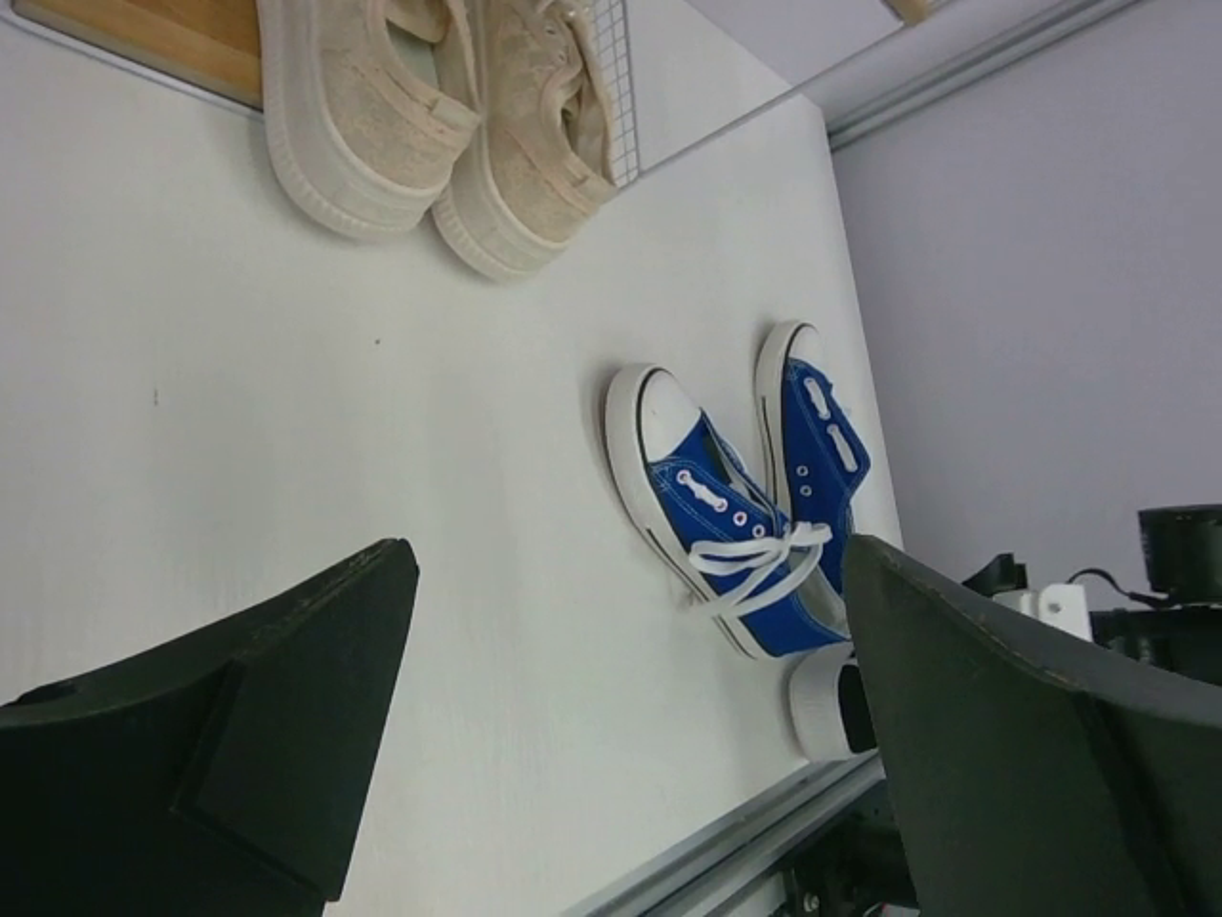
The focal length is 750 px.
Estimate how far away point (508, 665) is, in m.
0.41
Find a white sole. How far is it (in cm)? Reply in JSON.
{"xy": [329, 182], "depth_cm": 34.1}
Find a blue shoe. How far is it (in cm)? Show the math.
Position in the image: (694, 501)
Edge pixels: (609, 392), (830, 642)
Size in the image = √((830 - 609)² + (642 - 392)²) = 334 px
Actual size ≈ 24.1 cm
Distance = focal length · actual size / size in the image = 750 · 24.1 / 334 = 54.1 cm
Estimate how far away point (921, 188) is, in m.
0.89
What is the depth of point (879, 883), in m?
0.57
